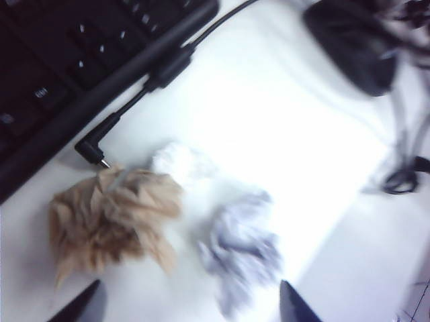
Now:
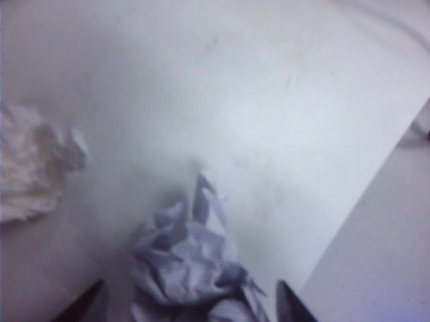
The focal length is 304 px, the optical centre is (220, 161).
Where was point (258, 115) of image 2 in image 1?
[286, 159]
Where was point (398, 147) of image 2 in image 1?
[362, 193]
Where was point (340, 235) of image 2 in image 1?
[324, 242]
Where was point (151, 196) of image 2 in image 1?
[231, 195]
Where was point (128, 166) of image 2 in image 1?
[220, 178]
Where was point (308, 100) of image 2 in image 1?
[312, 154]
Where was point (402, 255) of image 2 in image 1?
[362, 261]
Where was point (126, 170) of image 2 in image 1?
[219, 180]
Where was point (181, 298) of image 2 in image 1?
[257, 240]
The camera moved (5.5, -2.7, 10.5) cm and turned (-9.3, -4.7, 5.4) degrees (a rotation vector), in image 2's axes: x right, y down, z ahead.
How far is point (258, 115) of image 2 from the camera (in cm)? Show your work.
Same point in image 1: (286, 159)
Lens distortion: small
With the camera's turn undone = (286, 159) rotated by (9.3, 4.7, -5.4) degrees = (311, 101)
Disparity in x = 311 - 258 = 53 px
Pixels from centre = 311 - 220 = 91 px
Depth = (focal length * move right - pixels from centre * move ahead) / disparity = (304 * 5.5 - 91 * 10.5) / 53 = (1672 - 955.5) / 53 = 716.5 / 53 = 13.5 cm
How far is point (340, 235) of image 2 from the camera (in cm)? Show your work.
Same point in image 1: (324, 242)
Lens distortion: small
With the camera's turn undone = (324, 242) rotated by (9.3, 4.7, -5.4) degrees = (354, 181)
Disparity in y = 181 - 235 = -54 px
Pixels from centre = 181 - 161 = 20 px
Depth = (focal length * move down - pixels from centre * move ahead) / disparity = (304 * (-2.7) - 20 * 10.5) / (-54) = (-820.8 - 210) / (-54) = -1030.8 / (-54) = 19.1 cm
